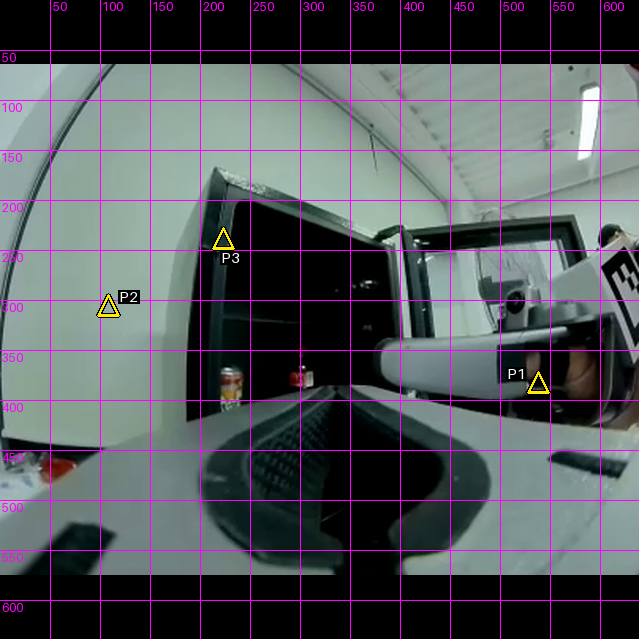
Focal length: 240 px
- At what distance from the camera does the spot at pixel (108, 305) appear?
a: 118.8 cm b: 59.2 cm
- b
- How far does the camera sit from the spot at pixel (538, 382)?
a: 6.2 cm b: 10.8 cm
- b
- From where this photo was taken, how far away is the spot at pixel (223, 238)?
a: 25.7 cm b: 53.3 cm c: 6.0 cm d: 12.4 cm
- a
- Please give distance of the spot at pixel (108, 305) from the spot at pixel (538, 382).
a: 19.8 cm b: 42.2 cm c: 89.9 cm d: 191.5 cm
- c
